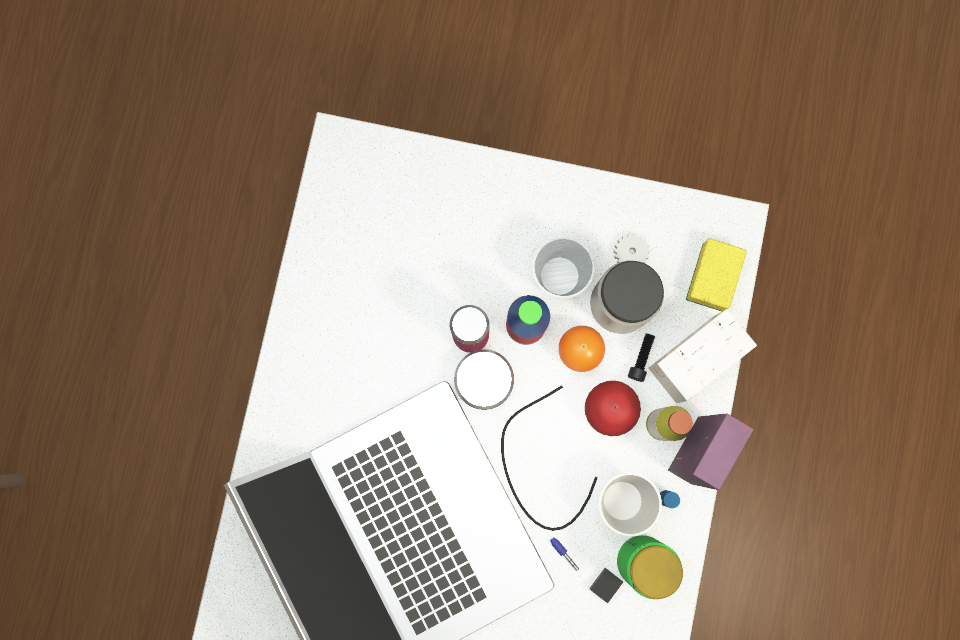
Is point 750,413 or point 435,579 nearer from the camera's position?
point 435,579

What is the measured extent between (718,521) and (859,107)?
3.279 ft

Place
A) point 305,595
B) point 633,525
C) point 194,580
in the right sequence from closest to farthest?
point 305,595
point 633,525
point 194,580

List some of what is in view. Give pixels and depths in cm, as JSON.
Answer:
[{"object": "box", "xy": [711, 450], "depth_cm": 129.0}, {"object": "bottle", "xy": [527, 319], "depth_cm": 134.1}]

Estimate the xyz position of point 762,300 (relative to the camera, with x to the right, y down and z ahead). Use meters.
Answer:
(0.635, -0.044, 2.308)

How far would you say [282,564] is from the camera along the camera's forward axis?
1.282 metres

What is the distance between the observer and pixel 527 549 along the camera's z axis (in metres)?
1.443

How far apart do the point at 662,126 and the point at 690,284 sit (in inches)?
37.60

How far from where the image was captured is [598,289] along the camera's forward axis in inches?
54.64

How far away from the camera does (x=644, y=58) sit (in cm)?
237.6

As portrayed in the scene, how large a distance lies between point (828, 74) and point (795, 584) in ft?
3.793

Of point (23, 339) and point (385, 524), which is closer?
point (385, 524)

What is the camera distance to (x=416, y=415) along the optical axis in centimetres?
146.6

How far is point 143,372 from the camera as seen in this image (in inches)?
90.46

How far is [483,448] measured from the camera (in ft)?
4.828

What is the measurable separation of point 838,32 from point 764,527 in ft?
3.767

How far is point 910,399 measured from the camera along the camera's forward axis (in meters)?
2.280

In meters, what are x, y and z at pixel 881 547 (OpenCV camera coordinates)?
(0.877, 0.497, 2.243)
